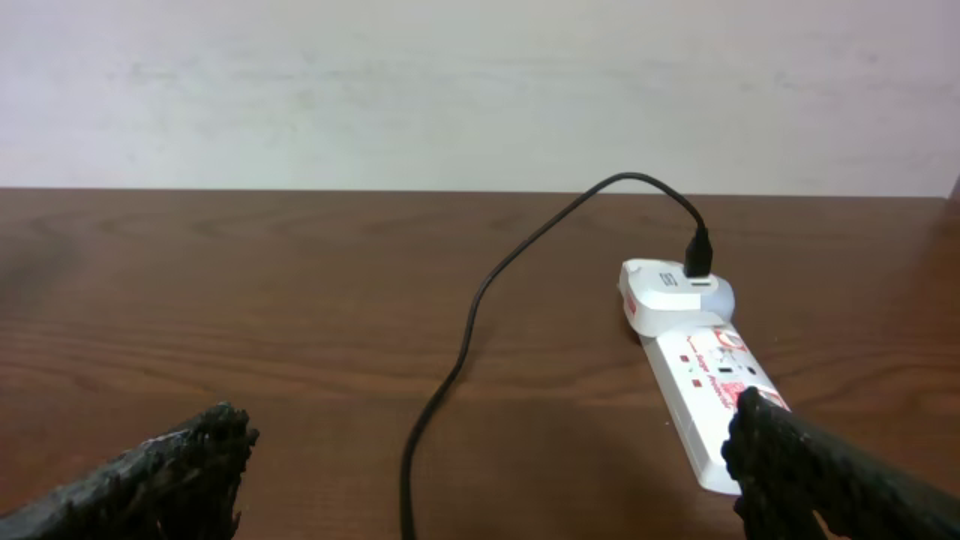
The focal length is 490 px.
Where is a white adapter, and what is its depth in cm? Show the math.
Position in the image: (678, 306)
Edge pixels: (660, 386), (747, 349)
Apparent size = √((747 - 660)² + (386 - 349)²) = 95 px
Actual size ≈ 6.0 cm
Distance = focal length · actual size / apparent size = 490 · 6.0 / 95 = 30.9 cm
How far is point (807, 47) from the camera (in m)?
0.53
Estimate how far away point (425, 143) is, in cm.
59.4
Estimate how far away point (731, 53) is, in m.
0.53
